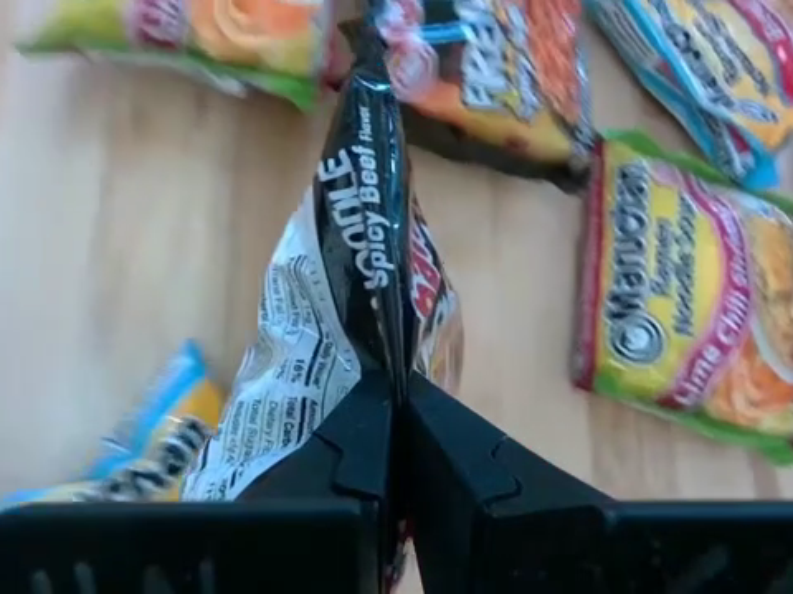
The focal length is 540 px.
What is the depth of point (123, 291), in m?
0.209
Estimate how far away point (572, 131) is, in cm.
22.5
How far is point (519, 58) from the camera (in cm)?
21.8
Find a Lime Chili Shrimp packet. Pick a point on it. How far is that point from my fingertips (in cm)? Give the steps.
Where the fingertips would meet: at (391, 395), depth: about 11.0 cm
Lime Chili Shrimp packet: at (246, 43), depth: about 20.1 cm
Ahead = object depth - fingertip depth = 20.1 - 11.0 = 9.1 cm
Right of the fingertips: about -4.6 cm
Down from the fingertips: about -11.7 cm
Total distance = sqrt(ahead^2 + right^2 + down^2) = sqrt(9.1^2 + (-4.6)^2 + (-11.7)^2) = 15.5 cm
